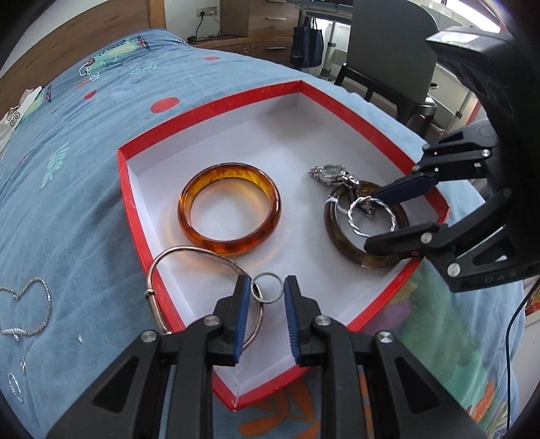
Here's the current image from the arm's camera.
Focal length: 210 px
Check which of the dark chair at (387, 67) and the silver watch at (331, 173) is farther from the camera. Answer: dark chair
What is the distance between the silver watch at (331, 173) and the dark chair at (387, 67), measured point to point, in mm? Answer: 820
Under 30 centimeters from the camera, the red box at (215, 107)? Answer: Yes
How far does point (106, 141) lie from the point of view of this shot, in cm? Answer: 19.4
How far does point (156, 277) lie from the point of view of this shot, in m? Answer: 0.094
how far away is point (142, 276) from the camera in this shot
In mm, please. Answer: 114
